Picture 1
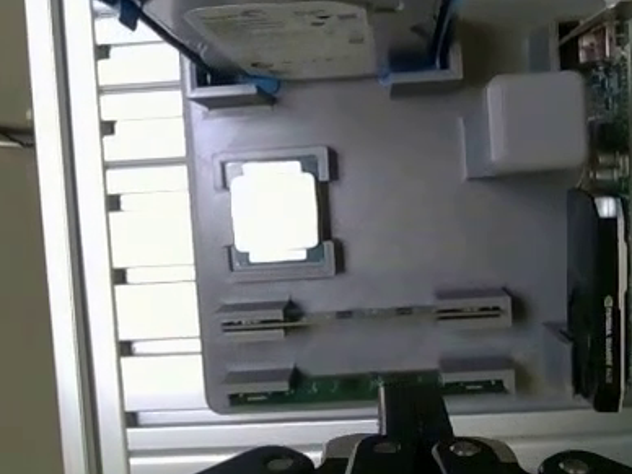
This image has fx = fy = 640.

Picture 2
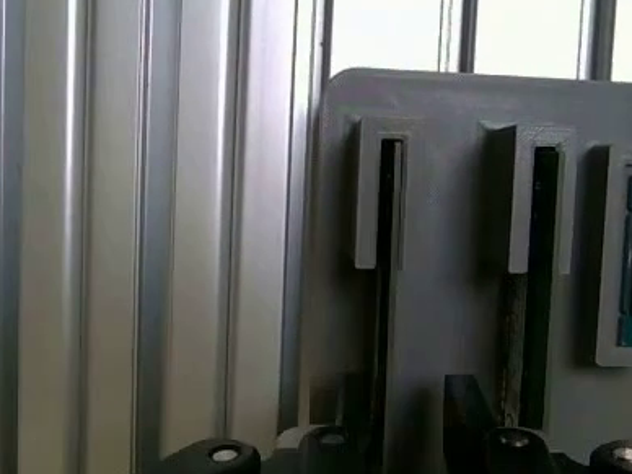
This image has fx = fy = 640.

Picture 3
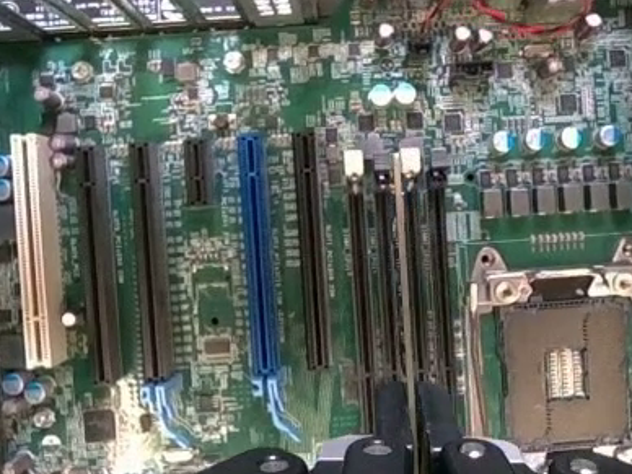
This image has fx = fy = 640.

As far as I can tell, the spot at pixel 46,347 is 24 centimetres from the camera.
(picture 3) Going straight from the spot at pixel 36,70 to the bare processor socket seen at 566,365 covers 24 centimetres.
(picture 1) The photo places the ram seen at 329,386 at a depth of 33 centimetres.
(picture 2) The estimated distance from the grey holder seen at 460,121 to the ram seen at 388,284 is 5 centimetres.
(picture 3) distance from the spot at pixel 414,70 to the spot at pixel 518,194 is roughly 6 centimetres
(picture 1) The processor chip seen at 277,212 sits 32 centimetres from the camera.
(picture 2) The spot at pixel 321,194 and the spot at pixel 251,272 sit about 3 centimetres from each other.
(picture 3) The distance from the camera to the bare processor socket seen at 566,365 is 25 centimetres.
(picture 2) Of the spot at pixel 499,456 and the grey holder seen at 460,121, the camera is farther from the grey holder seen at 460,121.
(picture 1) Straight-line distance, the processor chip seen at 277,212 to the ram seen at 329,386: 9 centimetres.
